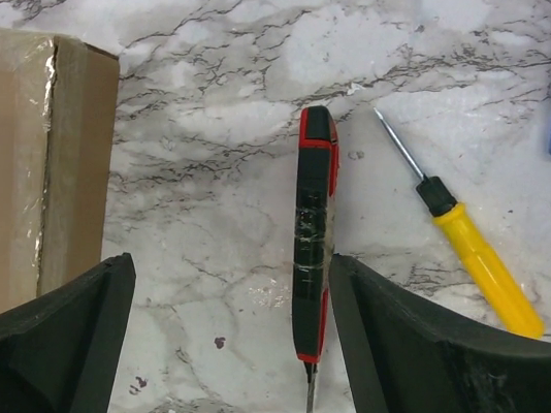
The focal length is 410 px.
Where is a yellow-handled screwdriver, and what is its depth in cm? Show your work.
Pixel: (480, 258)
Edge pixels: (444, 231), (467, 216)
Size in the image = sqrt((467 - 444)^2 + (231 - 216)^2) = 27 px
Actual size ≈ 1.4 cm
Distance = focal length * actual size / size in the image = 410 * 1.4 / 27 = 21.3 cm
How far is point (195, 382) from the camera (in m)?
0.295
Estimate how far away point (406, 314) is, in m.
0.087
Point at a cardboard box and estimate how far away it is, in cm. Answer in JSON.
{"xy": [13, 105], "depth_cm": 23.1}
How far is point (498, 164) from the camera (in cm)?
21.2
